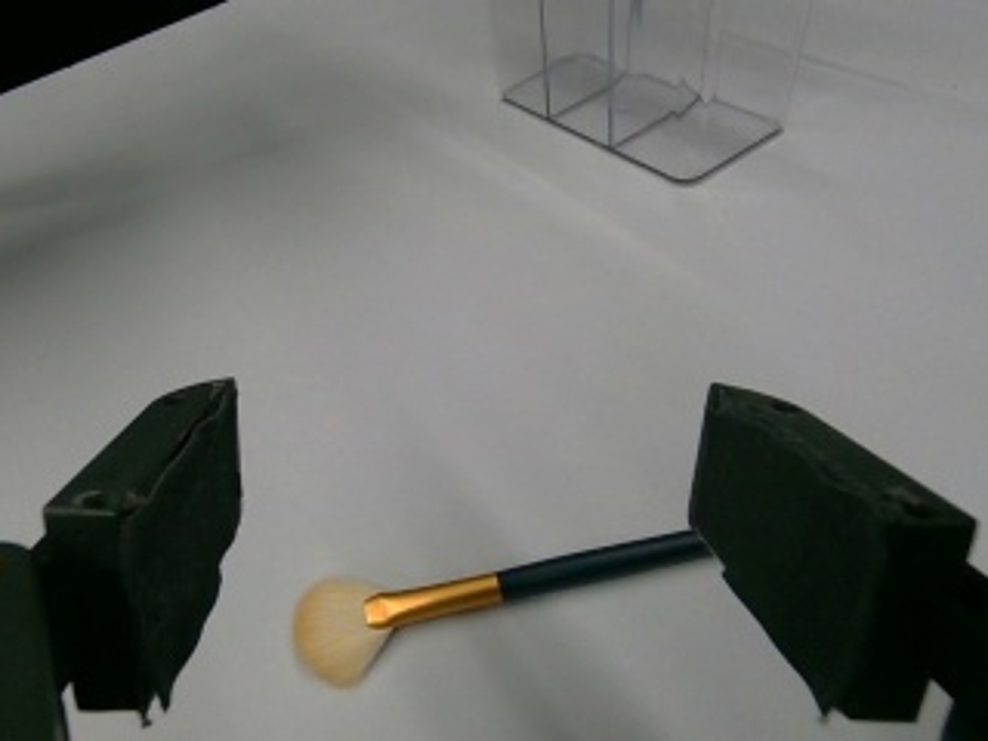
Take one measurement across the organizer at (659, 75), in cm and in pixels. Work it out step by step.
Real size ≈ 12.7 cm
Opposite edges: (504, 91), (791, 91)
Size in pixels = 791 - 504 = 287 px
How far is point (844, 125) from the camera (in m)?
0.272
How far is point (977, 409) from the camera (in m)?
0.178
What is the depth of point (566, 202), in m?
0.278
